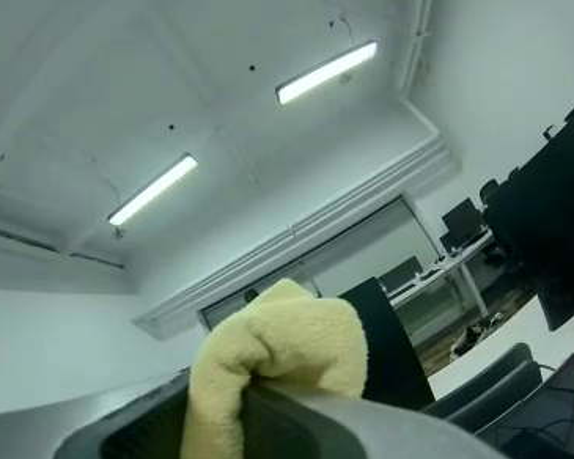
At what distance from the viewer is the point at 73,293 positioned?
246.8cm

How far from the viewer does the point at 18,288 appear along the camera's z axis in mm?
1627

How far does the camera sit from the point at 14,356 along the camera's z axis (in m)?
1.184

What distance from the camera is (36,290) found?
1.896 metres

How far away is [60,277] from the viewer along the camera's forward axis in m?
2.386

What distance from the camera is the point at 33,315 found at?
167.1 cm

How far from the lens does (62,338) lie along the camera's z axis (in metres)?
1.898
